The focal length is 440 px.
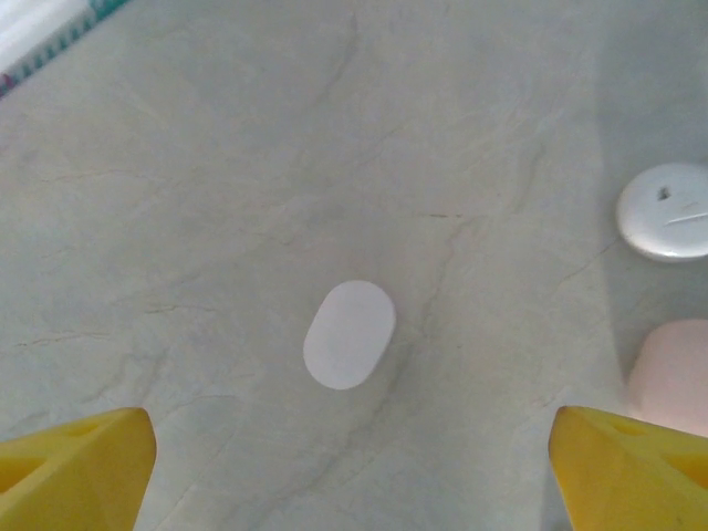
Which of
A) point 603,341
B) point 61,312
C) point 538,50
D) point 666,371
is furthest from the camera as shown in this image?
point 61,312

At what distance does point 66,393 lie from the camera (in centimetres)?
28.8

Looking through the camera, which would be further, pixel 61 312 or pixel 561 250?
pixel 61 312

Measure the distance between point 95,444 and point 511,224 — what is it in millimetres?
219

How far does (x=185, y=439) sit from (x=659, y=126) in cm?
32.5

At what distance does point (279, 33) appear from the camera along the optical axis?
0.933ft

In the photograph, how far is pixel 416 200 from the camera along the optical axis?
0.25 meters

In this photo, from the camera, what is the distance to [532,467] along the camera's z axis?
0.22 metres

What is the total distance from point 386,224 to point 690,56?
7.24 inches

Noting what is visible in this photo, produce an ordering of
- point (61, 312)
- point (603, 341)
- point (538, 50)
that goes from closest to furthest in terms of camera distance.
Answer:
point (603, 341)
point (538, 50)
point (61, 312)

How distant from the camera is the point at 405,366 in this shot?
244 millimetres

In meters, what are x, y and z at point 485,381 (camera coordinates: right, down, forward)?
(0.074, 0.062, 0.234)

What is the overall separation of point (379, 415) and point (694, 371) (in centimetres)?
15.1

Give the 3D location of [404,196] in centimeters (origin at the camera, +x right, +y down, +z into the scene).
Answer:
(3.3, -4.1, 25.4)

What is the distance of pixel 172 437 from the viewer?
0.27 meters

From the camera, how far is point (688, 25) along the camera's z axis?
23.2cm

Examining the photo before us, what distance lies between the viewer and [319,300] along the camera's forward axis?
10.17 inches

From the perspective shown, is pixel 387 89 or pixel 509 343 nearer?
pixel 509 343

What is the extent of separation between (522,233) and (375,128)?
0.11m

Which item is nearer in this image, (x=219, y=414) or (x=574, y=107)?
(x=574, y=107)

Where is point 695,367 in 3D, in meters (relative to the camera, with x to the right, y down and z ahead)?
(0.155, 0.045, 0.192)

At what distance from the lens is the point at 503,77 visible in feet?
0.82

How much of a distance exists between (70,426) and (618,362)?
23.8cm
